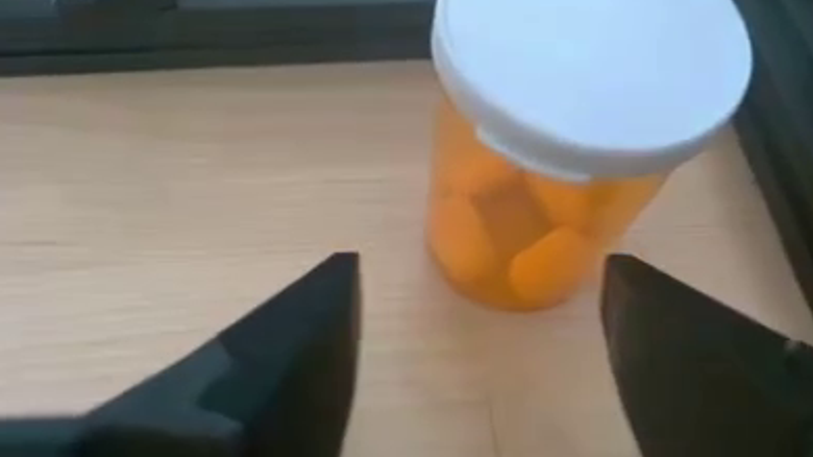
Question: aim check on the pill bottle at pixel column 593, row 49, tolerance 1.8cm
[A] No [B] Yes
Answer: A

